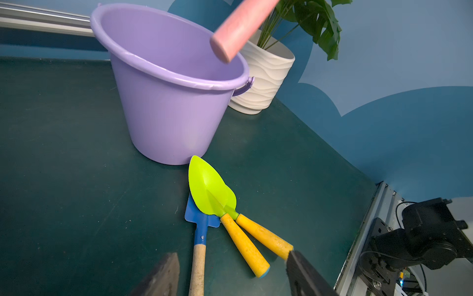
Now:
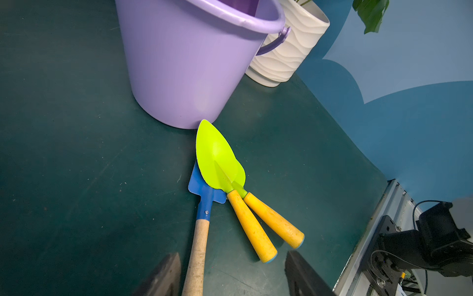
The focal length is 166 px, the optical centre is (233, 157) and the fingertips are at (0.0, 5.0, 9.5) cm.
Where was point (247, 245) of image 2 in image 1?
[243, 263]
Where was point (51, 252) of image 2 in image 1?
[70, 290]
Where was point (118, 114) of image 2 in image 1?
[120, 161]
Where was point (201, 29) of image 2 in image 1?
[181, 95]
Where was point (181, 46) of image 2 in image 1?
[167, 107]
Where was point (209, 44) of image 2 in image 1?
[188, 104]
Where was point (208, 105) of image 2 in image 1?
[196, 143]
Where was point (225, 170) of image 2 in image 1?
[216, 196]
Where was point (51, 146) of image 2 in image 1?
[66, 197]
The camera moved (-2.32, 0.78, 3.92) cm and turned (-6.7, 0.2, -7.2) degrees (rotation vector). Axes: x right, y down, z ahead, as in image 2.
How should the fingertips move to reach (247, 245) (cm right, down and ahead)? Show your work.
In image 1: (243, 263)
Lens distortion: small
Without the rotation = (243, 263) rotated by (6.7, -0.2, 7.2) degrees = (230, 238)
Shift in x = 230 - 247 = -17 px
Pixels from centre = 230 - 233 = -3 px
Depth = (focal length * move right - pixels from centre * move ahead) / shift = (166 * (-2.32) - (-3) * 3.92) / (-17) = (-385.12 - (-11.76)) / (-17) = -373.36 / (-17) = 22.0 cm
Right of the camera ~ 1.9 cm
Down from the camera ~ 10.9 cm
Offset = (right, down, depth) - fingertips = (1.9, 10.9, 22.0) - (0.0, 5.0, 9.5) = (1.9, 5.9, 12.5) cm
Would the fingertips close on that exact spot? no
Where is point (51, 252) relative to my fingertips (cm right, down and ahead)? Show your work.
In image 1: (70, 290)
Lens distortion: small
Without the rotation = (70, 290) rotated by (6.7, -0.2, 7.2) degrees = (68, 242)
Shift in x = 68 - 51 = 17 px
Pixels from centre = 68 - 233 = -165 px
Depth = (focal length * move right - pixels from centre * move ahead) / shift = (166 * (-2.32) - (-165) * 3.92) / 17 = (-385.12 - (-646.8)) / 17 = 261.68 / 17 = 15.4 cm
Right of the camera ~ -17.1 cm
Down from the camera ~ 8.3 cm
Offset = (right, down, depth) - fingertips = (-17.1, 8.3, 15.4) - (0.0, 5.0, 9.5) = (-17.1, 3.3, 5.9) cm
Would the fingertips close on that exact spot? no
